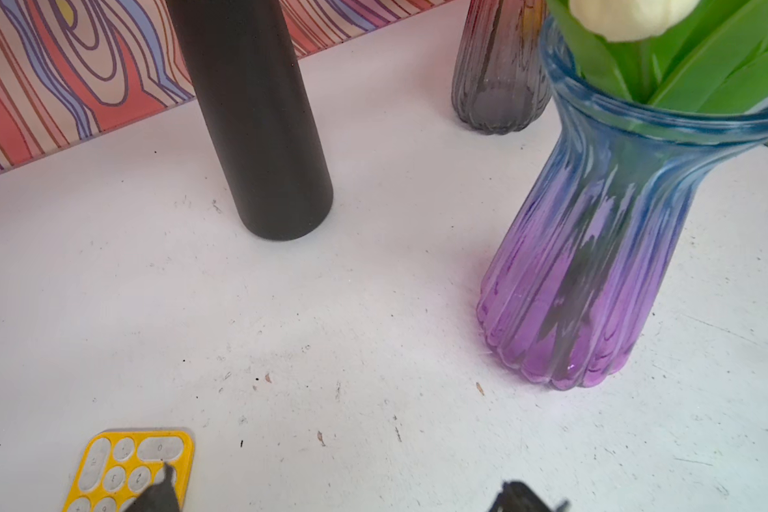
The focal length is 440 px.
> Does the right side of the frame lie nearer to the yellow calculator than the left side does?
no
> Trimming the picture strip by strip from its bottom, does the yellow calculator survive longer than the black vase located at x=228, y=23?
no
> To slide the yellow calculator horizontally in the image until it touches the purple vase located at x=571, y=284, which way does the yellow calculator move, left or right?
right
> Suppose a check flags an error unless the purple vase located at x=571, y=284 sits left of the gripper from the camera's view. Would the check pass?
no
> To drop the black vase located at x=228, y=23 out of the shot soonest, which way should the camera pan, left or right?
right
